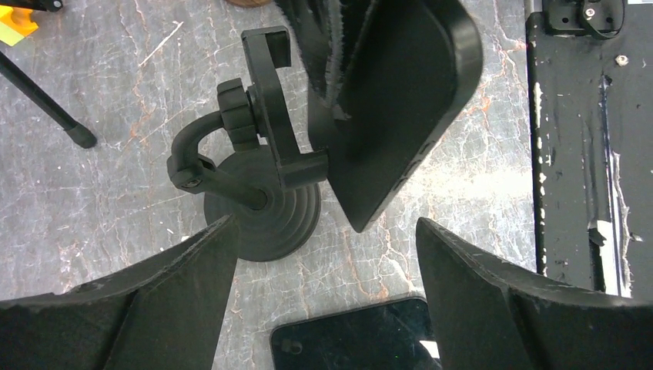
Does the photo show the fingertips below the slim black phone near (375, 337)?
No.
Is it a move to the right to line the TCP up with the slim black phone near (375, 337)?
Yes.
